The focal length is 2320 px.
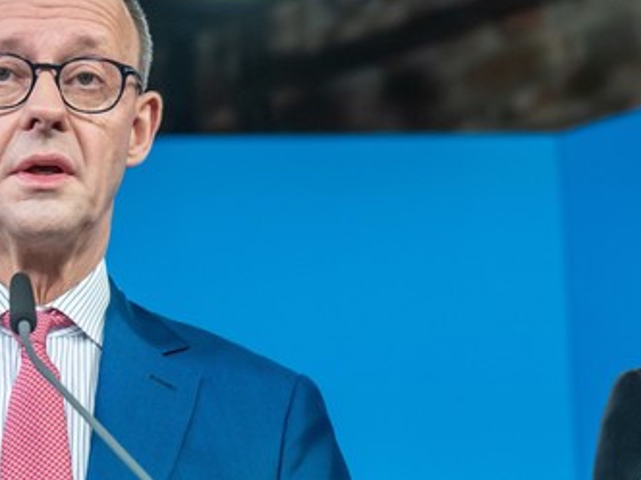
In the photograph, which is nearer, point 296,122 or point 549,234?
point 549,234

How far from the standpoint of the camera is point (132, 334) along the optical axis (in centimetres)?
229

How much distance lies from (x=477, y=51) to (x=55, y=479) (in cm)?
472

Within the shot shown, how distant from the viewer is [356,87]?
700 centimetres

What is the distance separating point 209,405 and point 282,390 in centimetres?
8

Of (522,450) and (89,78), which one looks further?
(522,450)

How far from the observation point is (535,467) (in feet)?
14.8

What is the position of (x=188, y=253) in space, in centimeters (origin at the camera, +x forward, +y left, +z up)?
(434, 25, -2)

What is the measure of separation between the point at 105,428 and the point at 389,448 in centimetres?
228

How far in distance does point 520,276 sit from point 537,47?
2133 millimetres

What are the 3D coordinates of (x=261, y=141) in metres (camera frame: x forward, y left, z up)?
(4.49, 0.11, 0.19)

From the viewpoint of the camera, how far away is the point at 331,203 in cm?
450

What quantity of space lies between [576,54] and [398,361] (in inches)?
90.4

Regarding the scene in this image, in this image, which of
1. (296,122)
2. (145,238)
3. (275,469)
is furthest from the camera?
(296,122)

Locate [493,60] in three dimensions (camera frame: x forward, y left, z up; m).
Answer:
(6.73, -0.50, 0.52)

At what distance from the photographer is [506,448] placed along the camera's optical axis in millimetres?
4503

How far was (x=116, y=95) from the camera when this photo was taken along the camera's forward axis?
232 centimetres

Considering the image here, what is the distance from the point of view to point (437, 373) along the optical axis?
4.46 metres

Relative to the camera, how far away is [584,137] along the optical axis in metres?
4.68

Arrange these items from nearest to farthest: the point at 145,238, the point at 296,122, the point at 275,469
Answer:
1. the point at 275,469
2. the point at 145,238
3. the point at 296,122

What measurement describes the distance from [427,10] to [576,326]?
7.95ft

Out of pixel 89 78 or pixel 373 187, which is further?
pixel 373 187

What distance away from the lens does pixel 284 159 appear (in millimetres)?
4503
